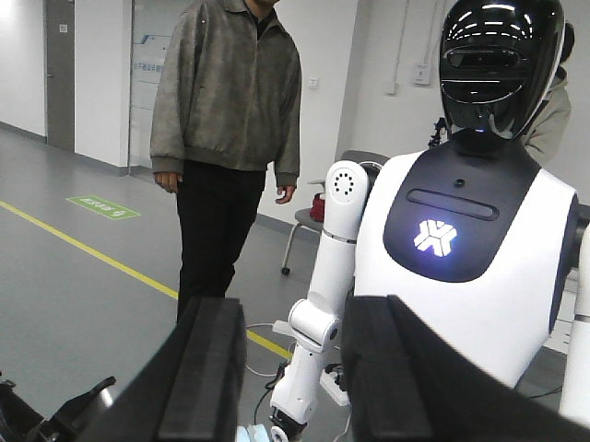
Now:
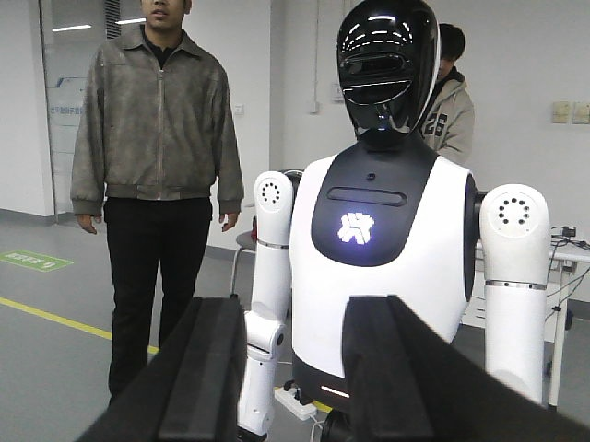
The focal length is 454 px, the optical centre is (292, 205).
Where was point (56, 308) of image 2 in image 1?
[121, 256]
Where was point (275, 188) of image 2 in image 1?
[349, 179]
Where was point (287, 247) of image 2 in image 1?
[353, 242]
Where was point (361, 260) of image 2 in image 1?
[437, 273]
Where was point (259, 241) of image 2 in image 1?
[325, 231]
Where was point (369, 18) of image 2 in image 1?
[484, 6]
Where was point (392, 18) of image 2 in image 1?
[512, 8]
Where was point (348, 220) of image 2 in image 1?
[428, 228]
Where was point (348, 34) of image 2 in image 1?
[457, 22]
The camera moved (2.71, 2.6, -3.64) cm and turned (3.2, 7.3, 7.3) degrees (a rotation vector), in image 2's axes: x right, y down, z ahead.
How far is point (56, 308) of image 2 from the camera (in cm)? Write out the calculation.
Same point in image 1: (121, 256)
Lens distortion: small
With the camera's turn undone = (121, 256) rotated by (-3.2, -7.3, -7.3) degrees = (60, 312)
Parallax in x = 60 - 56 = 4 px, too small to triangulate
Depth by eye ≈ 305.8 cm
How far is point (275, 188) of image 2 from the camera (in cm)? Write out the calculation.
Same point in image 1: (349, 179)
Lens distortion: small
With the camera's turn undone = (349, 179) rotated by (-3.2, -7.3, -7.3) degrees = (289, 201)
Parallax in x = 289 - 275 = 14 px
Pixels from centre = 289 - 292 = -3 px
Depth = (focal length * move right - pixels from centre * move ahead) / parallax = (454 * 2.71 - (-3) * (-3.64)) / 14 = (1230.34 - 10.92) / 14 = 1219.42 / 14 = 87.1 cm
